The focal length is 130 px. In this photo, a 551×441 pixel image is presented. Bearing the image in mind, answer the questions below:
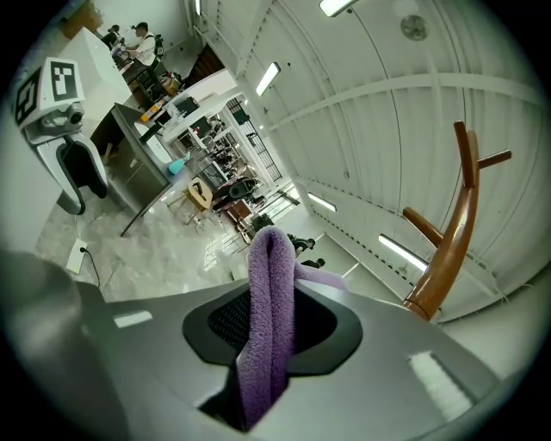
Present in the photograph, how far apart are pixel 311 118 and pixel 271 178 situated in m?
3.489

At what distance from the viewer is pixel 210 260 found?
188.5cm

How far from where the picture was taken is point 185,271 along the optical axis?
4.220 ft

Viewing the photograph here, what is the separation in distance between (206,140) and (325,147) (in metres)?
3.295

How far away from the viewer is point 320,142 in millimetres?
2333

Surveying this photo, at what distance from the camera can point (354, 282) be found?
2955 mm

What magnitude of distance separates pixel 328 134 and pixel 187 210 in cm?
288.3

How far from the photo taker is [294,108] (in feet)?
7.258

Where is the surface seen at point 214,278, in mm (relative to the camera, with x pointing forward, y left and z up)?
(1697, 891, -923)

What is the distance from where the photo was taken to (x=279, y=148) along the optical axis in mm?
3871

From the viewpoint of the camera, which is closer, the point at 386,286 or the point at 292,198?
the point at 386,286

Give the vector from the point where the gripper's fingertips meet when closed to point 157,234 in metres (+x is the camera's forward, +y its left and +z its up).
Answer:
(1.087, 1.352, -0.167)

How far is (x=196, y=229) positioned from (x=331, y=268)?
11.954 ft

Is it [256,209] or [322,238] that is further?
[256,209]

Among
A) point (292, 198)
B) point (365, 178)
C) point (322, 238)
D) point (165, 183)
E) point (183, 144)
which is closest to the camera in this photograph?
point (165, 183)

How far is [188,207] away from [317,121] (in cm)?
286.7

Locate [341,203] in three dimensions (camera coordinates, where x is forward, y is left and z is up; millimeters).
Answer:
(3070, -1653, 302)

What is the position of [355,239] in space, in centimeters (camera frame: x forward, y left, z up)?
(354.9, -239.9, -70.6)

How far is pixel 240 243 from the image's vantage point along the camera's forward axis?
3.345 metres

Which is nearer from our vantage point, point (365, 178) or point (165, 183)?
point (165, 183)

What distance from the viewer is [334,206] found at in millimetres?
2830

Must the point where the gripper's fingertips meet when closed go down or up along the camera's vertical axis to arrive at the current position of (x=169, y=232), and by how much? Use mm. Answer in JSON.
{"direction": "down", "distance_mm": 160}

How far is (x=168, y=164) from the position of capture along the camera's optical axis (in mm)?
844

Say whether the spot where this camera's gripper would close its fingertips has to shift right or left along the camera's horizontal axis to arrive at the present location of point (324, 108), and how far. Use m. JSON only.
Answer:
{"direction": "right", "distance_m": 0.774}

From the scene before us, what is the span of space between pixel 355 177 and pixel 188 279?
298.1 centimetres

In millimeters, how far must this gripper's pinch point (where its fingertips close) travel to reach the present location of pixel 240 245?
3390

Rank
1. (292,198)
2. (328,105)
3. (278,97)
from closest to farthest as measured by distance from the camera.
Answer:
(328,105) → (278,97) → (292,198)
